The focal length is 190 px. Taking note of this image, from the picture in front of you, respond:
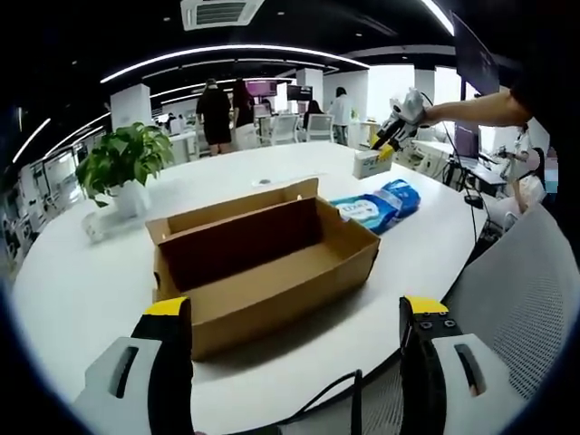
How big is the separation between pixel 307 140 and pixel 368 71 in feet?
13.614

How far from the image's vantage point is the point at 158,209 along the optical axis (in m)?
0.506

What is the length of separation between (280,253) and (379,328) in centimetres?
21.4

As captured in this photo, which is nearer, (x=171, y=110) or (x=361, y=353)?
(x=361, y=353)

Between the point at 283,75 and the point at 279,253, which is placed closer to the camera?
the point at 279,253

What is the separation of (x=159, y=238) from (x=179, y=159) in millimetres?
3027

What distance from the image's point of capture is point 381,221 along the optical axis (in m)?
0.387

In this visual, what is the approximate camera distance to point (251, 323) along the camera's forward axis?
177mm

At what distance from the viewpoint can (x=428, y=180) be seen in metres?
0.696

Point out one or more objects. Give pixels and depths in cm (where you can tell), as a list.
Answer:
- brown shoe box [262, 262]: 32.7 cm
- blue wipes pack [377, 204]: 44.3 cm
- packet [371, 163]: 44.1 cm
- potted plant [122, 163]

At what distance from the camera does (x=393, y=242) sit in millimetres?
368

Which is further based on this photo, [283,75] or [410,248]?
[283,75]

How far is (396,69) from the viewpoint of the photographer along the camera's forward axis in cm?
368.9

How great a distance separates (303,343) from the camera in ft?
0.672

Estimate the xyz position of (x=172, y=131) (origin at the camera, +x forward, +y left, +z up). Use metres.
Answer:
(4.068, 3.407, 2.318)

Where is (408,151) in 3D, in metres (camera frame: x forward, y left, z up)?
(3.839, -2.658, 1.545)

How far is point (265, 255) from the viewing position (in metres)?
0.339

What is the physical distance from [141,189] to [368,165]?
683mm
